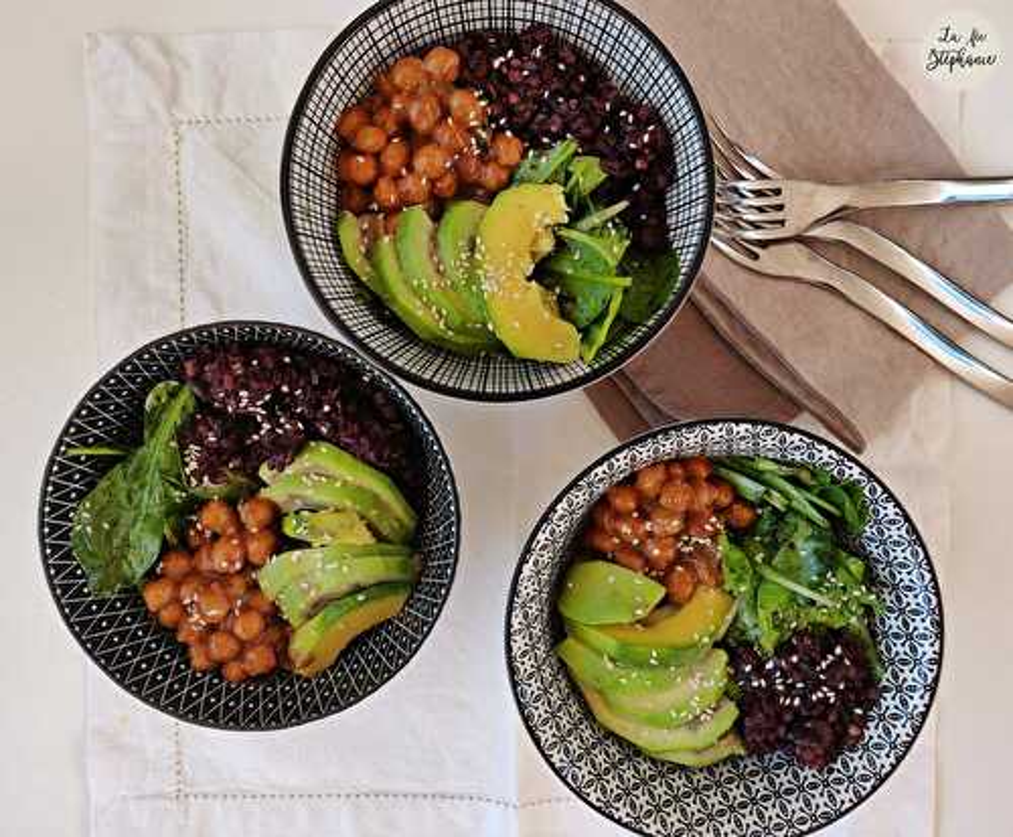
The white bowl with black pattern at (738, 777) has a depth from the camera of 660 millimetres.
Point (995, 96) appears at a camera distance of 693 millimetres.
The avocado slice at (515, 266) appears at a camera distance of 615 millimetres.
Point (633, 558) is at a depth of 650 millimetres.
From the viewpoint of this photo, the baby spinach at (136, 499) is 640 millimetres away.
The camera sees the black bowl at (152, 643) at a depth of 653 millimetres.
